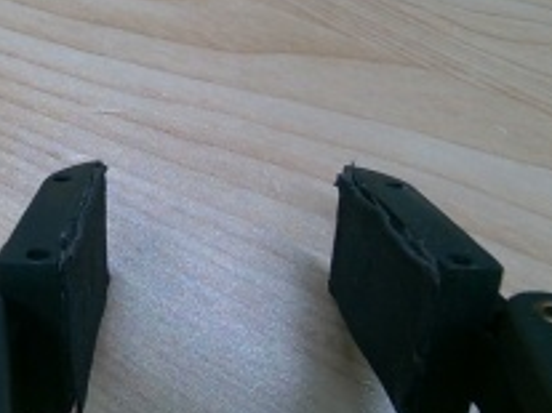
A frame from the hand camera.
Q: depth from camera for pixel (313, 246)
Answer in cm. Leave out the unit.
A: 11.7
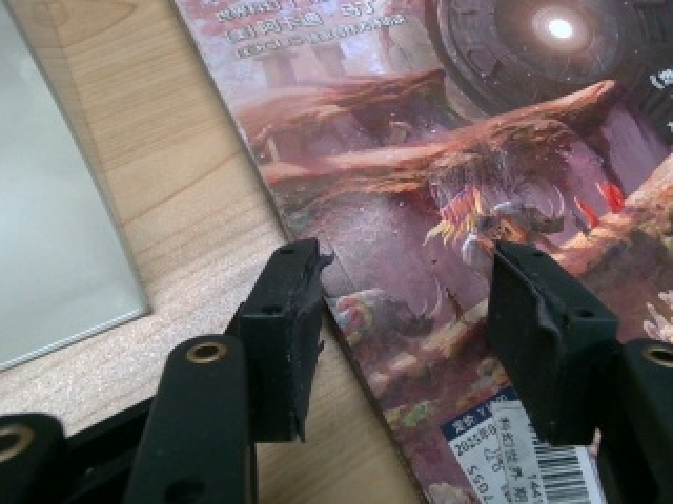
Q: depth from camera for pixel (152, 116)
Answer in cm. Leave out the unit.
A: 13.4
